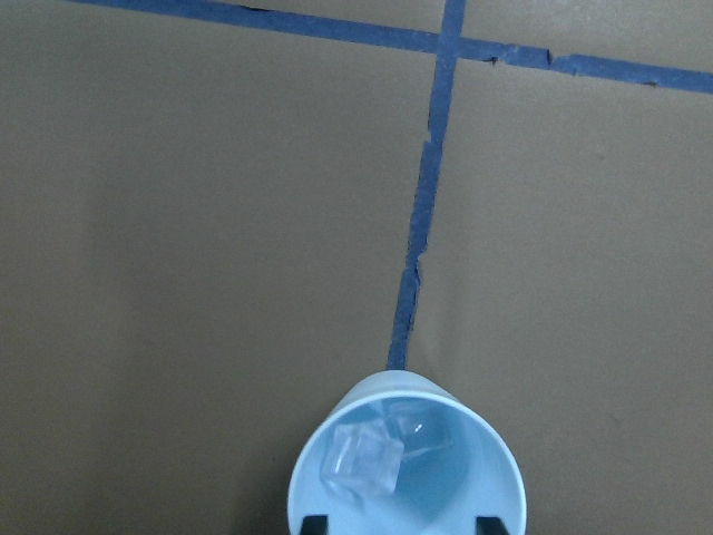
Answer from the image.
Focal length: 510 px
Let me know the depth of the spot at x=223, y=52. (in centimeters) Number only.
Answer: 25.0
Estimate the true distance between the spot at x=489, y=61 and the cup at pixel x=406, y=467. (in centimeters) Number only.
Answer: 19.7
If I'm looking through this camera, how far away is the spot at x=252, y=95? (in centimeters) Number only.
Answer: 24.9
